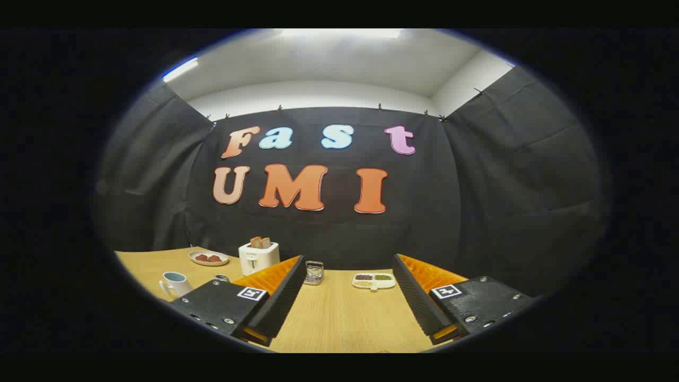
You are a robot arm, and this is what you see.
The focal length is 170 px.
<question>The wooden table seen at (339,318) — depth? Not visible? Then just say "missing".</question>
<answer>36.1 centimetres</answer>
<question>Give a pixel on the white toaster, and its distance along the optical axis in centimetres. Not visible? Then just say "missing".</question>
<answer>(258,256), 53.1 centimetres</answer>
